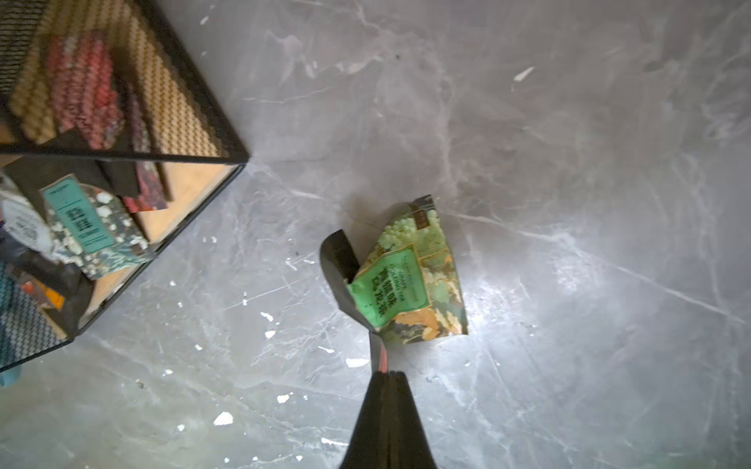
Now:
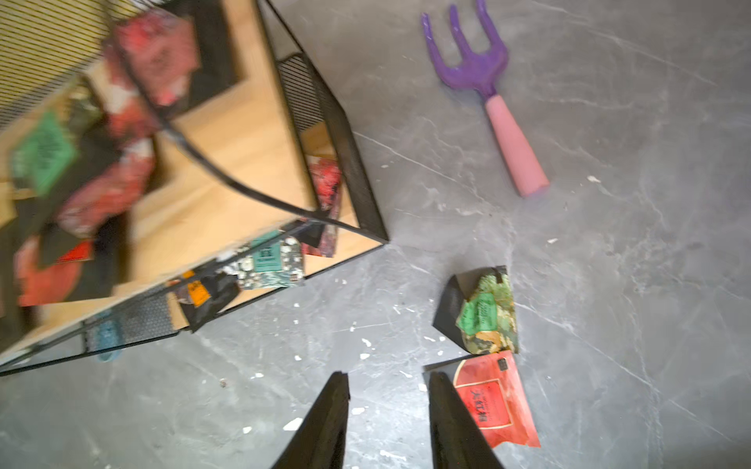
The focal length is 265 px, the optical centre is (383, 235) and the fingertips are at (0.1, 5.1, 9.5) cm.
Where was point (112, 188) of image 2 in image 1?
out of view
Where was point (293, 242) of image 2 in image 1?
[108, 199]
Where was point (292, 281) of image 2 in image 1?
[138, 255]
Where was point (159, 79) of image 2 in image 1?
out of view
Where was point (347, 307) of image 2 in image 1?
[230, 274]
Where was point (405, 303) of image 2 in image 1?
[299, 252]
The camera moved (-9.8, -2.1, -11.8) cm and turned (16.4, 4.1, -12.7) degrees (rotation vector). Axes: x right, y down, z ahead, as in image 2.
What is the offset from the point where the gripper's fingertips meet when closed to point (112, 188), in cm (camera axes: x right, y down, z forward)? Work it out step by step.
Match in image 1: out of view, so can't triangulate
Depth ≈ 15.2 cm
Right of the camera ≈ -15.6 cm
Down from the camera ≈ -2.5 cm
Offset = (right, down, depth) − fingertips = (-15.6, -2.5, 15.2) − (0.1, 5.1, 9.5) = (-15.7, -7.6, 5.7) cm
Between the fingers? no
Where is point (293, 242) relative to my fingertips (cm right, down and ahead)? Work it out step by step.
Match in image 1: (108, 199)
Lens distortion: small
Corrected for the turn = (108, 199) rotated by (-16.4, -4.1, 12.7) degrees = (83, 210)
Shift in x = 83 − 293 = -210 px
Pixels from centre = 83 − 383 = -300 px
Depth = (focal length × move right − pixels from centre × move ahead) ÷ shift = (265 × (-9.8) − (-300) × (-11.8)) ÷ (-210) = (-2597 − 3540) ÷ (-210) = -6137 ÷ (-210) = 29.2 cm
Right of the camera = (x − centre x) × depth ÷ focal length = (293 − 383) × 29.2 ÷ 265 = -9.9 cm
Down from the camera = (y − centre y) × depth ÷ focal length = (242 − 235) × 29.2 ÷ 265 = 0.8 cm
Offset = (right, down, depth) − fingertips = (-9.9, 0.8, 29.2) − (0.1, 5.1, 9.5) = (-10.0, -4.3, 19.7) cm
Between the fingers? no
